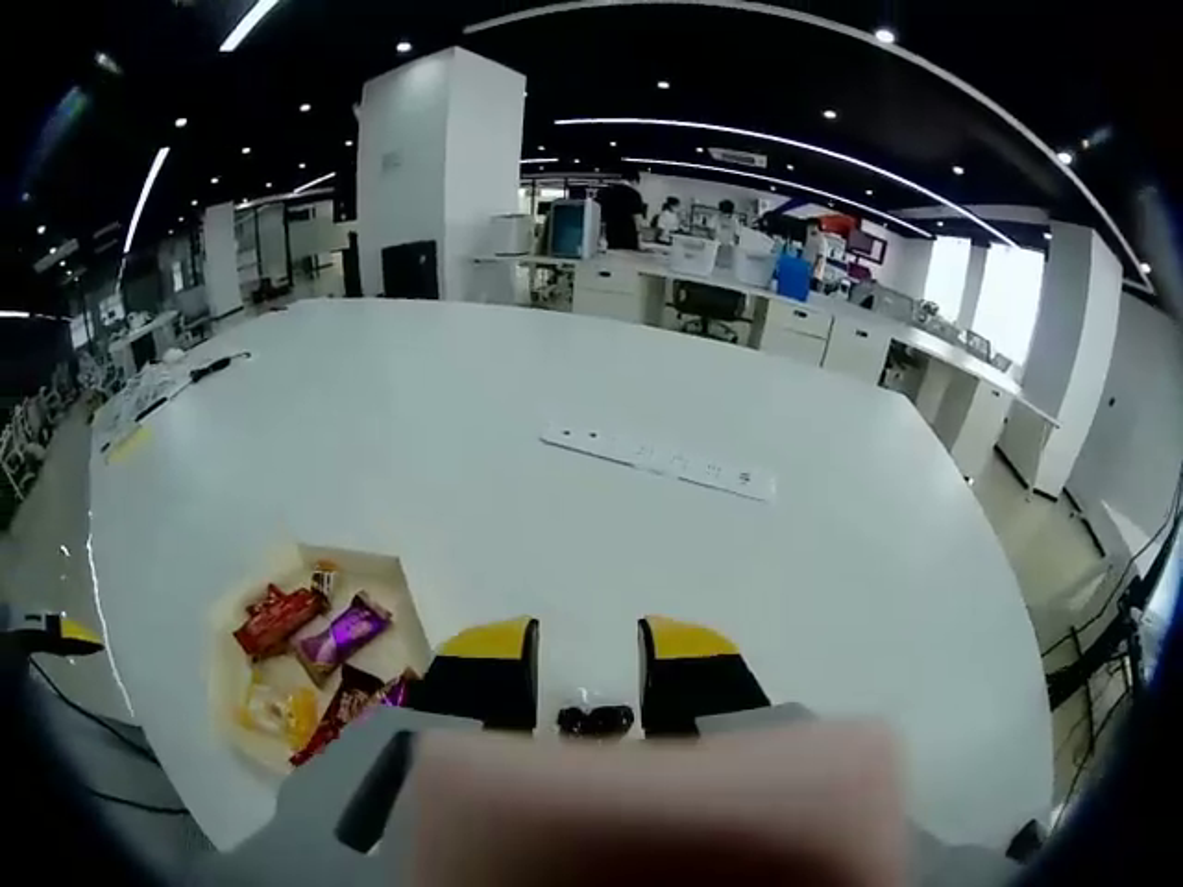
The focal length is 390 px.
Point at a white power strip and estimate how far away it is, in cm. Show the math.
Position in the image: (668, 461)
Opposite edges: (547, 430), (776, 488)
Size in pixels = sqrt((776 - 547)**2 + (488 - 430)**2) = 236 px
Physical size ~ 30.1 cm
Depth = focal length * physical size / size in pixels = 390 * 30.1 / 236 = 49.7 cm
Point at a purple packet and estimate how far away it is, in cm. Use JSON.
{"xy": [322, 651], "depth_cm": 20.1}
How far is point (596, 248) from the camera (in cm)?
229.1
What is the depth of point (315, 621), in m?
0.235
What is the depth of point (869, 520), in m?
0.384
